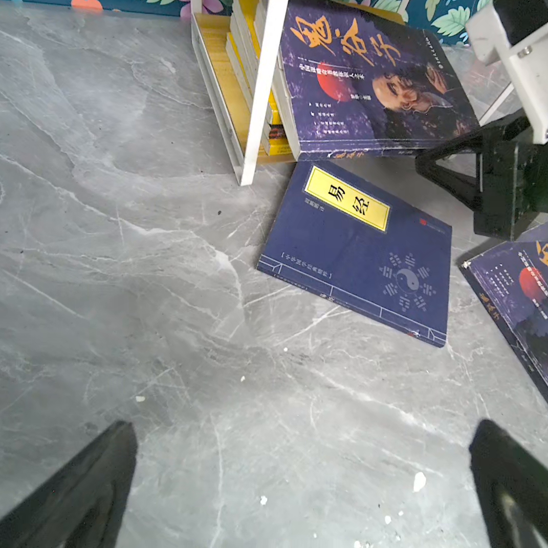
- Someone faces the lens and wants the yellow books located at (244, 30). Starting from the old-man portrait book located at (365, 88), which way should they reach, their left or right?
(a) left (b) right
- b
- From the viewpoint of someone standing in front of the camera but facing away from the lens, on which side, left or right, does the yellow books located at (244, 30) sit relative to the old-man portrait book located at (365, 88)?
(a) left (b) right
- a
